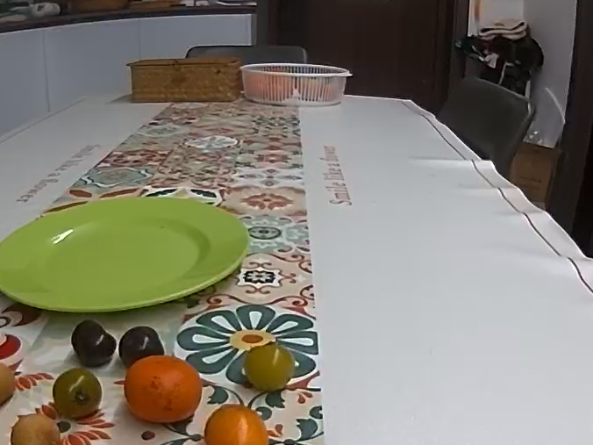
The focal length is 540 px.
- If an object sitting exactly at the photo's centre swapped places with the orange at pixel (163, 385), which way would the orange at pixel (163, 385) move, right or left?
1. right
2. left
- 1.
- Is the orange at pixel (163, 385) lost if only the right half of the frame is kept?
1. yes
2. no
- 1.
